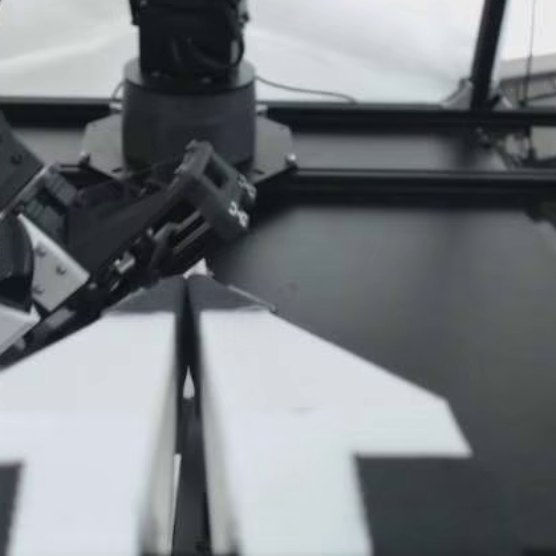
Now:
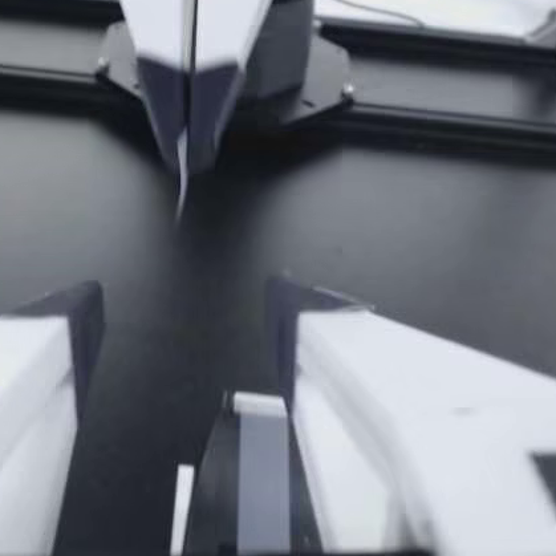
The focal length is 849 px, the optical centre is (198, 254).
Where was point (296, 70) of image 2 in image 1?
[246, 147]
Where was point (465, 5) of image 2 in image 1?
[389, 81]
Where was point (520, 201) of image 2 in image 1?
[446, 235]
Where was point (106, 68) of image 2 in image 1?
[88, 158]
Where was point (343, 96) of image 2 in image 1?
[287, 163]
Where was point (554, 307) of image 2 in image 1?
[477, 315]
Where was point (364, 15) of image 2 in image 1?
[304, 97]
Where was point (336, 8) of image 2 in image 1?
[277, 93]
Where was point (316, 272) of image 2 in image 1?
[279, 307]
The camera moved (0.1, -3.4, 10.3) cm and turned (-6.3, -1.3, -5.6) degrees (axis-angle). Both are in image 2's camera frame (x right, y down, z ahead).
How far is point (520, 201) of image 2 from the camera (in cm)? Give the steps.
In image 1: (446, 235)
Lens distortion: small
Without the rotation = (446, 235) rotated by (6.3, 1.3, 5.6) degrees = (474, 166)
Disparity in x = 474 - 520 = -46 px
Pixels from centre = 474 - 198 = 276 px
Depth = (focal length × move right - pixels from centre × move ahead) / disparity = (849 × 0.1 - 276 × 10.3) / (-46) = (84.9 - 2842.8) / (-46) = -2757.9 / (-46) = 60.0 cm
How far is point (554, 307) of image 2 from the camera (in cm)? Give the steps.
In image 1: (477, 315)
Lens distortion: small
Without the rotation = (477, 315) rotated by (6.3, 1.3, 5.6) degrees = (495, 250)
Disparity in x = 495 - 554 = -59 px
Pixels from centre = 495 - 198 = 297 px
Depth = (focal length × move right - pixels from centre × move ahead) / disparity = (849 × 0.1 - 297 × 10.3) / (-59) = (84.9 - 3059.1) / (-59) = -2974.2 / (-59) = 50.4 cm
